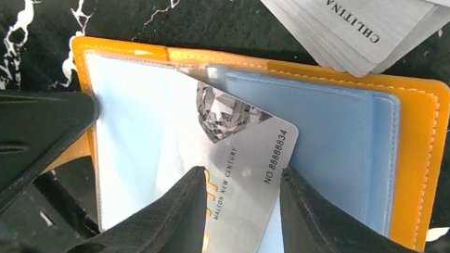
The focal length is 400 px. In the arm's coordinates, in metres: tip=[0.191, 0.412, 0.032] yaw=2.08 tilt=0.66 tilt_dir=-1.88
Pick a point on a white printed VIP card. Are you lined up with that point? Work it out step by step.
White printed VIP card: at (223, 136)
Spot straight below the gripper: (252, 164)
Error right in the image: about -0.013 m
Error up in the image: about 0.010 m
Image right, in the arm's axes = (cos(yaw), sin(yaw)) = (cos(2.08), sin(2.08)) = (-0.487, 0.873)
Image up, in the arm's axes = (-sin(yaw), cos(yaw)) = (-0.873, -0.487)
Move = error right * image right + error up * image up = -0.013 * (-0.487, 0.873) + 0.010 * (-0.873, -0.487) = (-0.002, -0.016) m
Target = tip + move = (0.191, 0.412) + (-0.002, -0.016) = (0.189, 0.396) m
Length of the move = sqrt((-0.002)^2 + (-0.016)^2) = 0.016 m
Lined up (within 0.02 m)? 0.016 < 0.02, so yes
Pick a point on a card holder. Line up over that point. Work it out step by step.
Card holder: at (343, 118)
Spot straight below the gripper: (252, 164)
Error right in the image: about 0.032 m
Error up in the image: about 0.025 m
Image right, in the arm's axes = (cos(yaw), sin(yaw)) = (cos(2.08), sin(2.08)) = (-0.487, 0.873)
Image up, in the arm's axes = (-sin(yaw), cos(yaw)) = (-0.873, -0.487)
Move = error right * image right + error up * image up = 0.032 * (-0.487, 0.873) + 0.025 * (-0.873, -0.487) = (-0.037, 0.016) m
Target = tip + move = (0.191, 0.412) + (-0.037, 0.016) = (0.154, 0.428) m
Length of the move = sqrt((-0.037)^2 + 0.016^2) = 0.040 m
Lined up to begin with (within 0.02 m)? 0.040 >= 0.02, so no
